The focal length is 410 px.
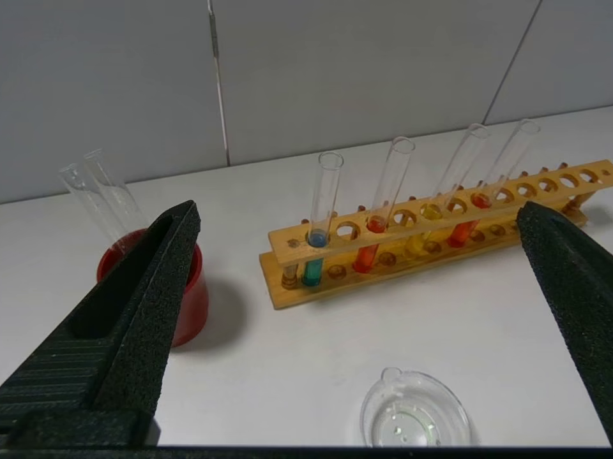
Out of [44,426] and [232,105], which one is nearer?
[44,426]

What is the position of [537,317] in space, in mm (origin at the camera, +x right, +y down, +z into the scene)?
(253, 97, 437)

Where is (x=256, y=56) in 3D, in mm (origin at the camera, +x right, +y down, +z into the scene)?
(-54, -187, 445)

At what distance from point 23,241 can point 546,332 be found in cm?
57.5

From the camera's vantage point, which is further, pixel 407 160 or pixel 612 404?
pixel 407 160

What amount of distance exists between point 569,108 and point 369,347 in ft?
1.898

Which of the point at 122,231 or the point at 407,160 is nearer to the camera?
the point at 407,160

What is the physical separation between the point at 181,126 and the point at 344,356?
317 millimetres

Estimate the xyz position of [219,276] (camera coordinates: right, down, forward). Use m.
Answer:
(-0.092, 0.050, 0.447)

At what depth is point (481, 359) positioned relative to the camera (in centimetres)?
40.4

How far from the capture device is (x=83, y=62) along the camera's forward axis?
1.310ft

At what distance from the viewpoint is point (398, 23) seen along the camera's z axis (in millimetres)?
463

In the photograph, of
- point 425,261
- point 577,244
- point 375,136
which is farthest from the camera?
point 375,136

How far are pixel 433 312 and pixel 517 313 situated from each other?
3.72 inches

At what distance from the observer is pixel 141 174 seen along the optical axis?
0.523 meters

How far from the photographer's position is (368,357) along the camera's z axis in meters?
0.401

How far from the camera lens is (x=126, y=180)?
20.58 inches

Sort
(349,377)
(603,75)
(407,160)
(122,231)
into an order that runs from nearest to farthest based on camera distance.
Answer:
(407,160), (122,231), (349,377), (603,75)

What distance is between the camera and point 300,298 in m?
0.423

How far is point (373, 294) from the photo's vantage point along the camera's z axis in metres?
0.446

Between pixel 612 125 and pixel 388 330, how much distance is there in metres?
0.577

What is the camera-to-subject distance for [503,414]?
0.372m

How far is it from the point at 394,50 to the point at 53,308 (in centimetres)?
46.7
